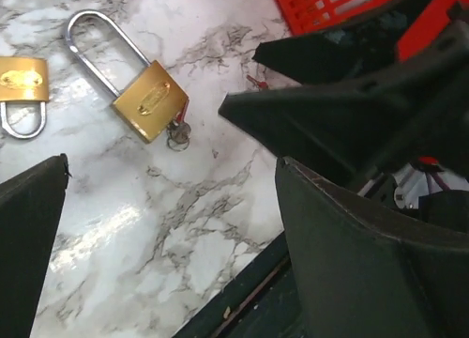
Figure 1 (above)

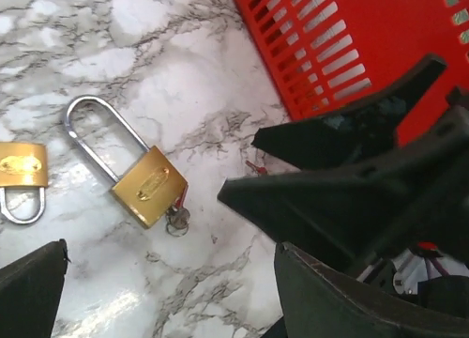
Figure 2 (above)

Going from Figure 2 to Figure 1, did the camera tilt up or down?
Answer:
down
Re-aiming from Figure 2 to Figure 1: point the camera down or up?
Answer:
down
